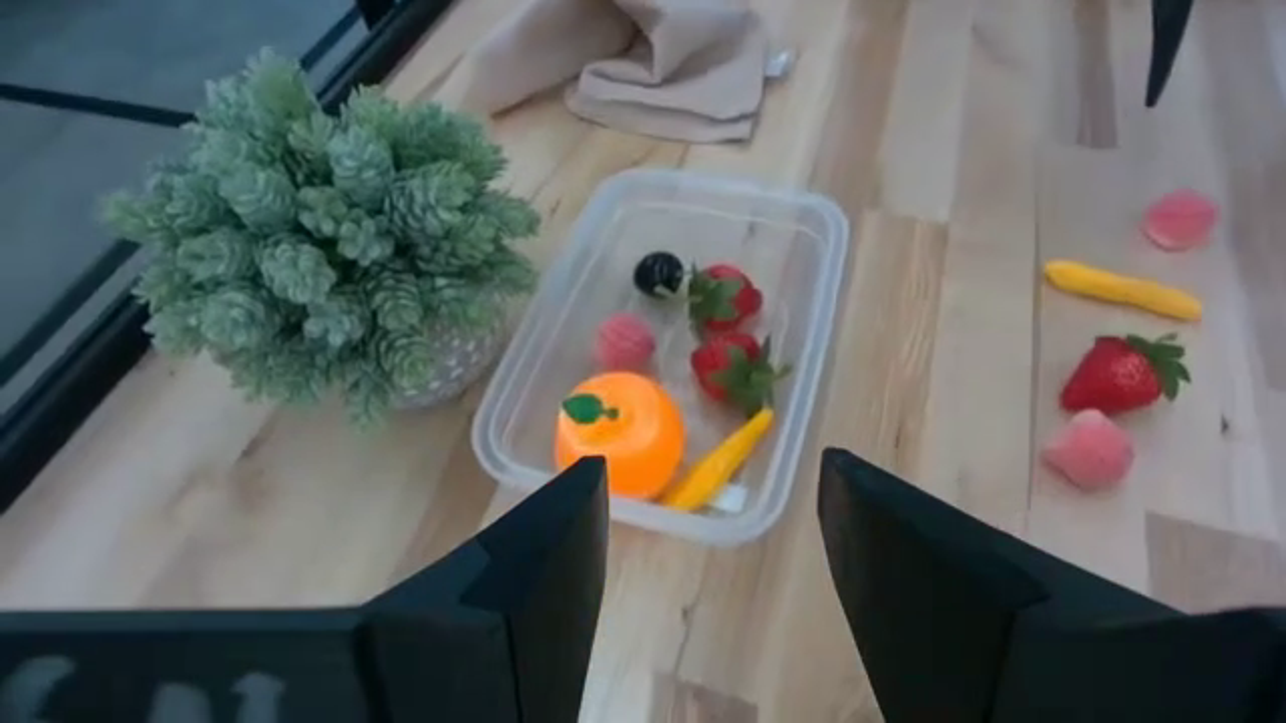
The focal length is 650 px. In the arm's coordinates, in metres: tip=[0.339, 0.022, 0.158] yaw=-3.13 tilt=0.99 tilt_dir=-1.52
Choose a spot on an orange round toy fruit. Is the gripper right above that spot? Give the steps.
Orange round toy fruit: pixel (617, 414)
Where the gripper would land: (703, 685)
Error right in the picture ≈ -0.029 m
Error up in the picture ≈ 0.087 m
Picture right, in the arm's axes = (cos(yaw), sin(yaw)) = (cos(-3.13), sin(-3.13)) = (-1.000, -0.012)
Picture up, in the arm's axes = (-sin(yaw), cos(yaw)) = (0.012, -1.000)
Move = error right × picture right + error up × picture up = -0.029 × (-1.000, -0.012) + 0.087 × (0.012, -1.000) = (0.030, -0.087) m
New position = tip + move = (0.339, 0.022) + (0.030, -0.087) = (0.369, -0.065) m
Length of the move = √(0.030² + (-0.087)²) = 0.092 m
Lined up (within 0.02 m)? 0.092 ≥ 0.02, so no
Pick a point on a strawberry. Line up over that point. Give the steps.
Strawberry: pixel (1132, 370)
Where the gripper would land: (703, 685)
Error right in the picture ≈ 0.181 m
Error up in the picture ≈ 0.109 m
Picture right, in the arm's axes = (cos(yaw), sin(yaw)) = (cos(-3.13), sin(-3.13)) = (-1.000, -0.012)
Picture up, in the arm's axes = (-sin(yaw), cos(yaw)) = (0.012, -1.000)
Move = error right × picture right + error up × picture up = 0.181 × (-1.000, -0.012) + 0.109 × (0.012, -1.000) = (-0.180, -0.111) m
New position = tip + move = (0.339, 0.022) + (-0.180, -0.111) = (0.159, -0.089) m
Length of the move = √((-0.180)² + (-0.111)²) = 0.211 m
Lined up before moving (within 0.02 m)? 0.211 ≥ 0.02, so no
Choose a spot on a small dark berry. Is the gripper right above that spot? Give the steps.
Small dark berry: pixel (658, 272)
Where the gripper would land: (703, 685)
Error right in the picture ≈ -0.014 m
Error up in the picture ≈ 0.184 m
Picture right, in the arm's axes = (cos(yaw), sin(yaw)) = (cos(-3.13), sin(-3.13)) = (-1.000, -0.012)
Picture up, in the arm's axes = (-sin(yaw), cos(yaw)) = (0.012, -1.000)
Move = error right × picture right + error up × picture up = -0.014 × (-1.000, -0.012) + 0.184 × (0.012, -1.000) = (0.016, -0.184) m
New position = tip + move = (0.339, 0.022) + (0.016, -0.184) = (0.355, -0.162) m
Length of the move = √(0.016² + (-0.184)²) = 0.185 m
Lined up (within 0.02 m)? 0.185 ≥ 0.02, so no
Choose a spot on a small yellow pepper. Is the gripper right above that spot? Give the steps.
Small yellow pepper: pixel (708, 478)
Where the gripper would land: (703, 685)
Error right in the picture ≈ 0.006 m
Error up in the picture ≈ 0.078 m
Picture right, in the arm's axes = (cos(yaw), sin(yaw)) = (cos(-3.13), sin(-3.13)) = (-1.000, -0.012)
Picture up, in the arm's axes = (-sin(yaw), cos(yaw)) = (0.012, -1.000)
Move = error right × picture right + error up × picture up = 0.006 × (-1.000, -0.012) + 0.078 × (0.012, -1.000) = (-0.005, -0.078) m
New position = tip + move = (0.339, 0.022) + (-0.005, -0.078) = (0.334, -0.056) m
Length of the move = √((-0.005)² + (-0.078)²) = 0.078 m
Lined up (within 0.02 m)? 0.078 ≥ 0.02, so no
